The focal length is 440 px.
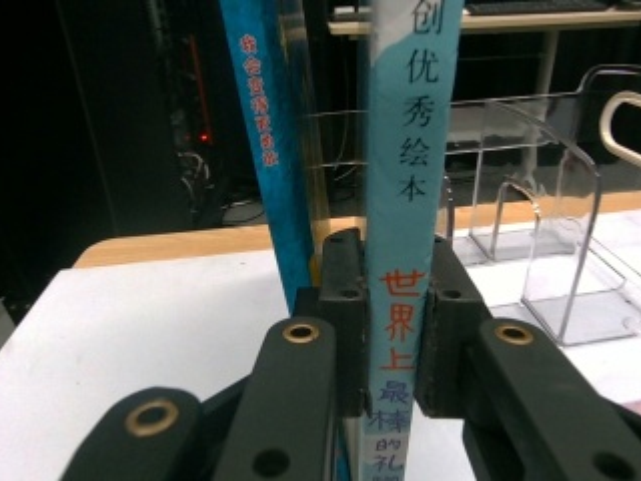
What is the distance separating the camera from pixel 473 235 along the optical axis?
37.7cm

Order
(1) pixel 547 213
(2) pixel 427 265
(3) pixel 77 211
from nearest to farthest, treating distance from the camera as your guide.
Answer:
(2) pixel 427 265
(1) pixel 547 213
(3) pixel 77 211

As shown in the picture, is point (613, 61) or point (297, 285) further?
point (613, 61)

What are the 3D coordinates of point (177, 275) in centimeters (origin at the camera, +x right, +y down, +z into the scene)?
(-12.1, 3.0, 37.5)

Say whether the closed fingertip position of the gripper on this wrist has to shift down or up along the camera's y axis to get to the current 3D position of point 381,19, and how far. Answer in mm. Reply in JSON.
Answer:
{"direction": "up", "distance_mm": 38}

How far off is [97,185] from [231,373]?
1.11 meters

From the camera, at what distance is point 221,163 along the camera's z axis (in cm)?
197.7

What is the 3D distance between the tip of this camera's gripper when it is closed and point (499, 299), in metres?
0.23

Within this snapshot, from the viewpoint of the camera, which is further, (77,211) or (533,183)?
(77,211)

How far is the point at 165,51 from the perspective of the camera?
1.73m

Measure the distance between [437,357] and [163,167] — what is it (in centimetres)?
145.8

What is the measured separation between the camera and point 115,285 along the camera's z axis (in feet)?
1.22

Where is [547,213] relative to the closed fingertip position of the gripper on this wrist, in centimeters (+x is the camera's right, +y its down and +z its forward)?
(12.6, -2.5, 15.0)

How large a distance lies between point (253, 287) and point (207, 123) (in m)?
1.69

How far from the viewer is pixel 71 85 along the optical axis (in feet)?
3.55

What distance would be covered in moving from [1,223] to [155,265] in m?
1.03

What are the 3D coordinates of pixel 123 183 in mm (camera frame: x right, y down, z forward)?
(-575, -166, 1293)

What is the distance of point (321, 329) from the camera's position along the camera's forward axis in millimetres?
72

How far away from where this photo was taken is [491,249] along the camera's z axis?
0.36 m

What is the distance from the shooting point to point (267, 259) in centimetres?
38.8

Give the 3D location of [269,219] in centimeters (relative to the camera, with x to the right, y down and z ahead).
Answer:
(-1.1, -0.5, 9.9)

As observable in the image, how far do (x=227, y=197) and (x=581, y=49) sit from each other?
171.5 cm

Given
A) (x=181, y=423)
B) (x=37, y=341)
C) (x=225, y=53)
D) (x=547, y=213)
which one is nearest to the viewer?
(x=181, y=423)

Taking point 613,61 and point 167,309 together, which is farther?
point 613,61

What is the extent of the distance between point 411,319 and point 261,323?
24.3cm

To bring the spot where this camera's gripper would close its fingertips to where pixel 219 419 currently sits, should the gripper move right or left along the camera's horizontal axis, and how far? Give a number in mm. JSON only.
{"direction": "left", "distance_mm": 29}

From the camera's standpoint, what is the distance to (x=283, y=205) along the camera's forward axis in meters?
0.10
